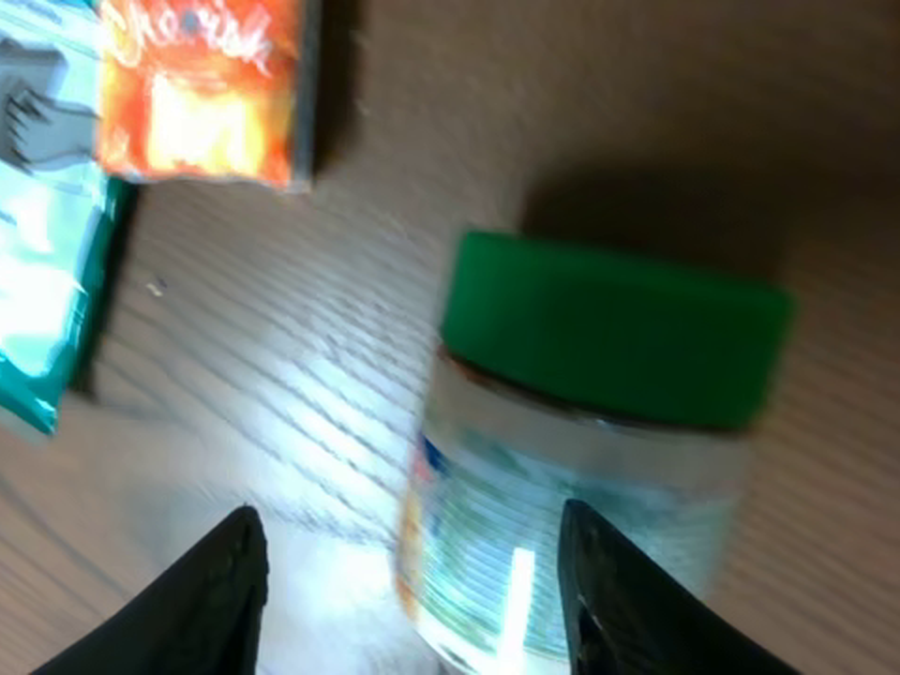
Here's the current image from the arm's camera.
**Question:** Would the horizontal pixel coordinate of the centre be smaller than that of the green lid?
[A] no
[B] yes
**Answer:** [B]

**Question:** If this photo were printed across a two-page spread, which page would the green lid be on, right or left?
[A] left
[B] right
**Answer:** [B]

